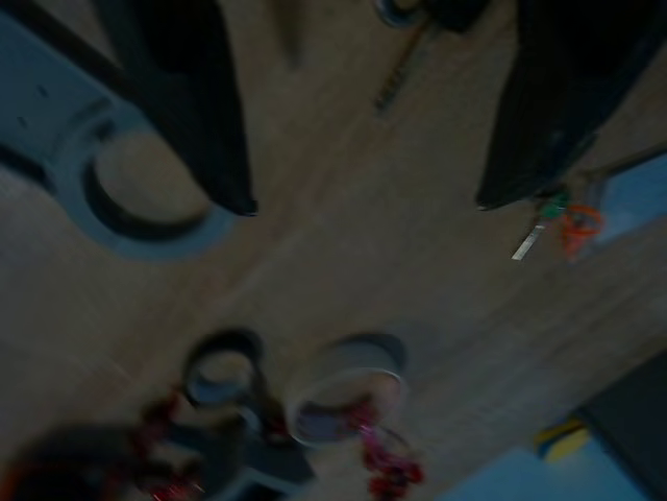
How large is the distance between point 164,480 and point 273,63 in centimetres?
27.8

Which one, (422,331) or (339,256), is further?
(422,331)

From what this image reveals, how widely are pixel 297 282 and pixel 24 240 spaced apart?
12.5 centimetres

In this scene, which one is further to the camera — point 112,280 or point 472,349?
point 472,349

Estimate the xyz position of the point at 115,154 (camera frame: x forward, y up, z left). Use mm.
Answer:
(156, 39, 83)

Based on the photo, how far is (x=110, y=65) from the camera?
14.0 centimetres

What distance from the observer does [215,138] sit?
7.7 cm

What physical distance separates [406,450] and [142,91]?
0.43 m

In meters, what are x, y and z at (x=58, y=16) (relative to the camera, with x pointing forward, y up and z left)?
(0.127, 0.075, 0.085)

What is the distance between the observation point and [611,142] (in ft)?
0.77

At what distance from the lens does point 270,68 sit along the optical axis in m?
0.15

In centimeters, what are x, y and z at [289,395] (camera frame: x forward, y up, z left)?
(28.8, -9.6, 3.1)

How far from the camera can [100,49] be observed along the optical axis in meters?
0.14

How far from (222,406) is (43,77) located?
214 mm

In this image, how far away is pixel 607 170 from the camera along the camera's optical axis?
0.25m

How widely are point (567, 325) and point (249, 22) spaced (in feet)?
1.16

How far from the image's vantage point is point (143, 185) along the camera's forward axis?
167 millimetres

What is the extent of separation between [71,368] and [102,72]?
0.16 meters

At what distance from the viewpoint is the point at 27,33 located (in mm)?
122

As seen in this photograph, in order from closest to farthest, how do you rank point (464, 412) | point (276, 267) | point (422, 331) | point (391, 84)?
1. point (391, 84)
2. point (276, 267)
3. point (422, 331)
4. point (464, 412)

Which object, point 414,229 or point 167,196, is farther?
point 414,229

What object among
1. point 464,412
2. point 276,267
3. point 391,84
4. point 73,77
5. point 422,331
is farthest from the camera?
point 464,412

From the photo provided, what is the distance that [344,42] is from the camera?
0.517 feet
